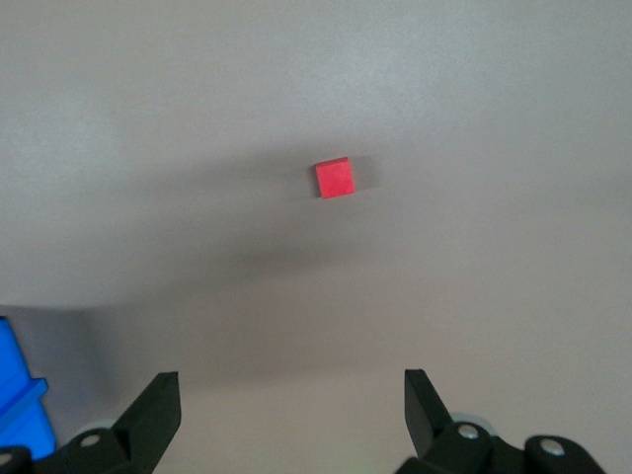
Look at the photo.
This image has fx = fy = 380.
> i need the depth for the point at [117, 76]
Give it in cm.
40.4cm
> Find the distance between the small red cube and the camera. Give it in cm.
40.2cm
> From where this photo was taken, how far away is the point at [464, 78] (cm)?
39.7cm
